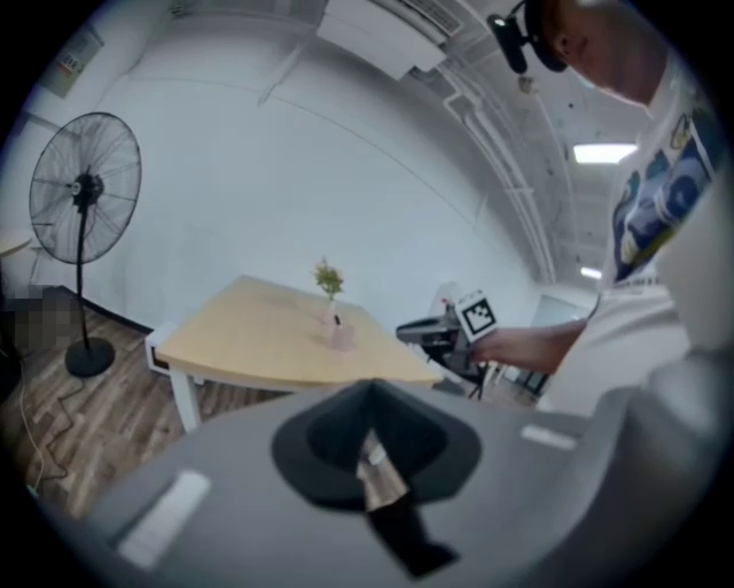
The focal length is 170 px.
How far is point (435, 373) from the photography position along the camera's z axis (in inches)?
28.84

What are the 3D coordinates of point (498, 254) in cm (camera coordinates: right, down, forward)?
(215.6, -65.1, 245.6)

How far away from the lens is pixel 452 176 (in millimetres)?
1673

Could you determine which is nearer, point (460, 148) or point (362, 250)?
point (362, 250)

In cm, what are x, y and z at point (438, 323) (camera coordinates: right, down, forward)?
(14.4, 6.1, 33.8)

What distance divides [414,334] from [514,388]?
449.9 cm

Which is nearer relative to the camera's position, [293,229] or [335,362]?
[335,362]

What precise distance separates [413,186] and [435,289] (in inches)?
45.06

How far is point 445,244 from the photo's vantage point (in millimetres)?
1847

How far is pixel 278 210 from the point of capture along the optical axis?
1083 millimetres

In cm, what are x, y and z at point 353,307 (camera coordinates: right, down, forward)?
(-12.4, 11.5, 142.6)

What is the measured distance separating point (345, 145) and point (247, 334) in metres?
1.49

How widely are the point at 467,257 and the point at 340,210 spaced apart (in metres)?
1.74

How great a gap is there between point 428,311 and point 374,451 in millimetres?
1529

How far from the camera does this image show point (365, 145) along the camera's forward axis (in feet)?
3.93

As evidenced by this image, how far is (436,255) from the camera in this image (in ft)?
5.98

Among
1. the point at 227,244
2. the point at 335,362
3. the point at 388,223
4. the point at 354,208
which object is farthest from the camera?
the point at 388,223

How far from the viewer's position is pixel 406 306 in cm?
180.9

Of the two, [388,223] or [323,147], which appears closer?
[323,147]

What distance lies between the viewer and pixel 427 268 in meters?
1.81

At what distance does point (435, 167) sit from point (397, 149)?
0.50 meters

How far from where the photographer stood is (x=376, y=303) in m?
1.63

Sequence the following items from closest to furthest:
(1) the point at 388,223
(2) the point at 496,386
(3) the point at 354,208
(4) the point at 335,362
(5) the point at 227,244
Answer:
(4) the point at 335,362
(5) the point at 227,244
(3) the point at 354,208
(1) the point at 388,223
(2) the point at 496,386
